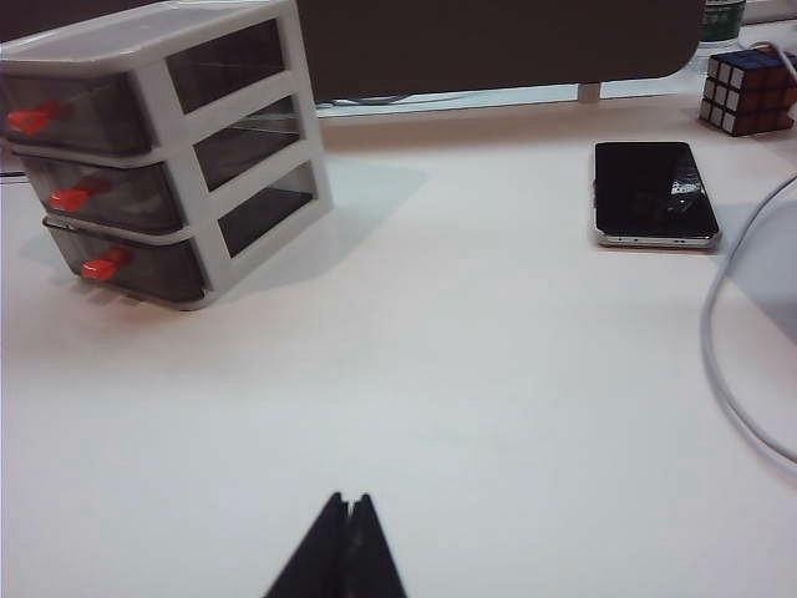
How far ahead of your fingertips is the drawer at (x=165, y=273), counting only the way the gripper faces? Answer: 9.7 in.
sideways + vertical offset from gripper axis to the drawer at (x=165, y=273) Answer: Left: 5.8 in, down: 3.6 in.
